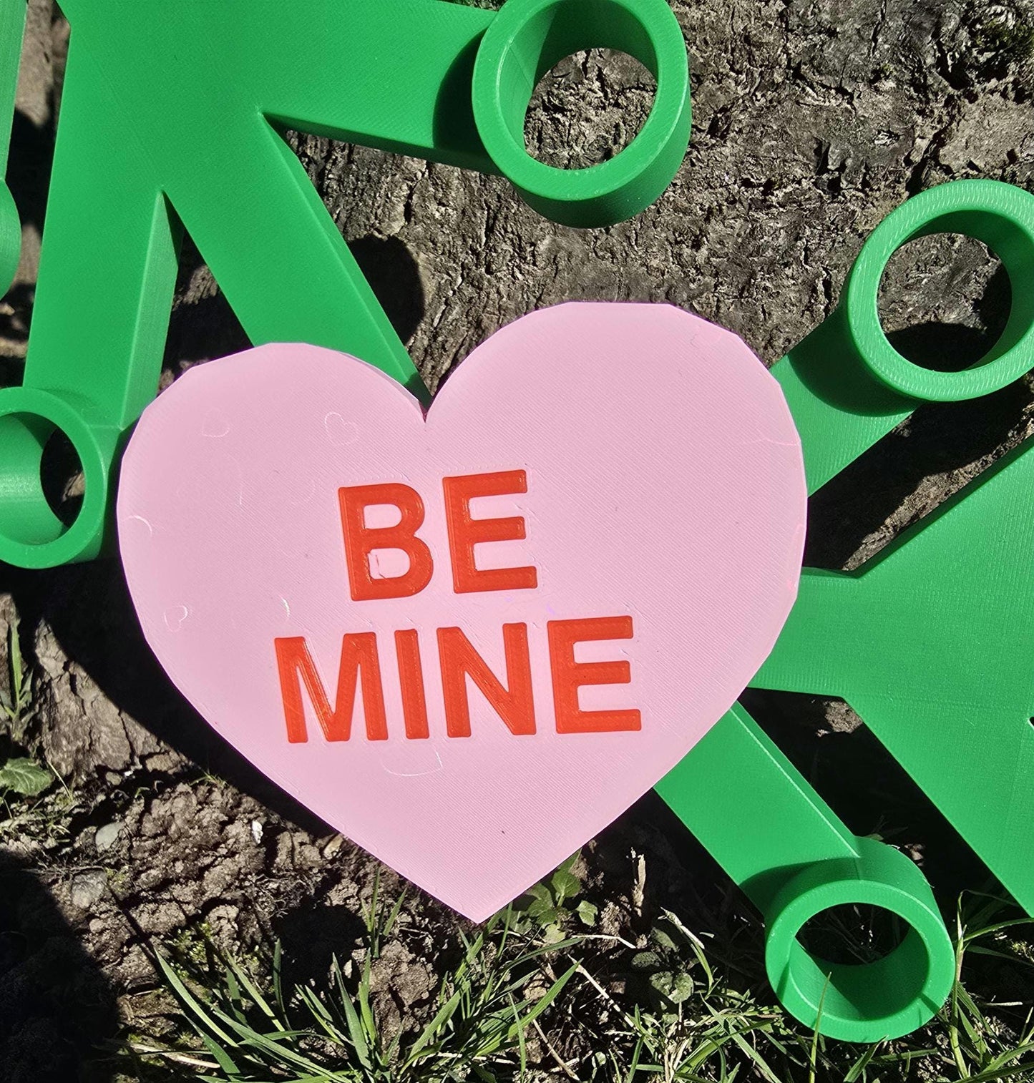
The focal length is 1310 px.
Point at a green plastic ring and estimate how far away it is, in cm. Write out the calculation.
Location: (869, 983)
Opposite edges: (833, 860), (889, 1036)
Apparent span = sqrt((889 - 833)^2 + (1036 - 860)^2) = 185 px
True span: about 5.0 cm
Depth = focal length * true span / apparent span = 1310 * 5.0 / 185 = 35.4 cm
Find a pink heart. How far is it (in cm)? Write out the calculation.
Location: (595, 547)
Opposite edges: (140, 617), (801, 531)
Apparent span = sqrt((801 - 140)^2 + (617 - 531)^2) = 667 px
True span: about 17.6 cm
Depth = focal length * true span / apparent span = 1310 * 17.6 / 667 = 34.6 cm
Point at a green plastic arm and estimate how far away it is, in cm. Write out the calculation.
Location: (812, 883)
Opposite edges: (701, 743), (919, 1026)
Apparent span = sqrt((919 - 701)^2 + (1026 - 743)^2) = 357 px
True span: about 9.9 cm
Depth = focal length * true span / apparent span = 1310 * 9.9 / 357 = 36.3 cm
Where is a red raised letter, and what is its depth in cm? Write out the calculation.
Location: (484, 532)
Opposite edges: (477, 474), (490, 589)
Apparent span = sqrt((490 - 477)^2 + (589 - 474)^2) = 116 px
True span: about 3.0 cm
Depth = focal length * true span / apparent span = 1310 * 3.0 / 116 = 33.9 cm
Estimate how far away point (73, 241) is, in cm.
37.7
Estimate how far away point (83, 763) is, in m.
0.503
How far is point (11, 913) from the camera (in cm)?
47.6
